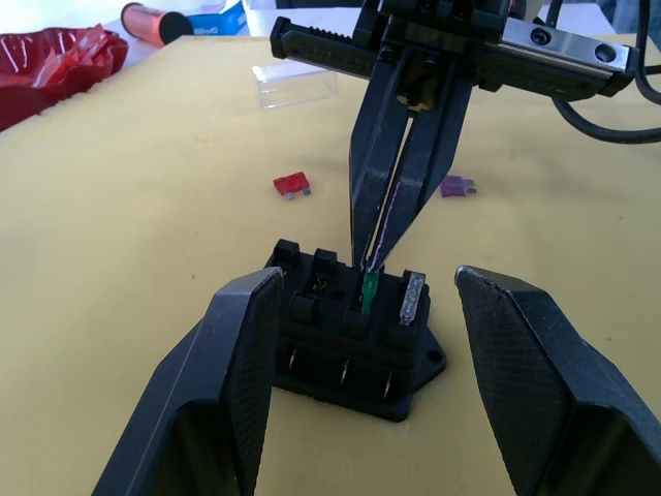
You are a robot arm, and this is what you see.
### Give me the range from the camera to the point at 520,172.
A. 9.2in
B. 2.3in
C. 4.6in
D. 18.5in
A

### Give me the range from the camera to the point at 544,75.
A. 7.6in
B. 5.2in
B

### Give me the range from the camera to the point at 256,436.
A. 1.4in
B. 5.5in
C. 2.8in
C

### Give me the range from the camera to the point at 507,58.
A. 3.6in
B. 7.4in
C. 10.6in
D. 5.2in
D

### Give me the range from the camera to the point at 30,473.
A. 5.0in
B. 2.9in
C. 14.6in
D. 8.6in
A

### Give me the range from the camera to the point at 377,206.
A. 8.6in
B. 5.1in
B

